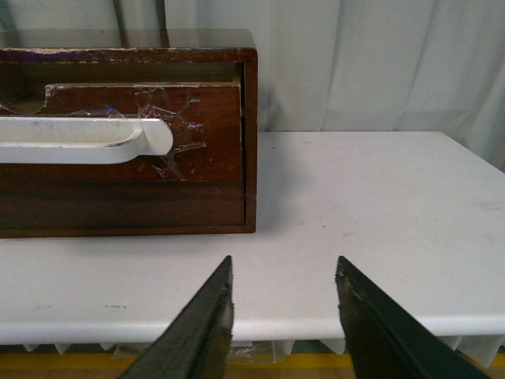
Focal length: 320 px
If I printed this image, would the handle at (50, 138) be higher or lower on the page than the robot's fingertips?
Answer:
Higher
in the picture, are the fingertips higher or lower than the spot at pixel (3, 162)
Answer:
Lower
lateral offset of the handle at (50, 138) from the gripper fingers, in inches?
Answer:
Left by 6.5 inches
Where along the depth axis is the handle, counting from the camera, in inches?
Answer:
About 9.5 inches
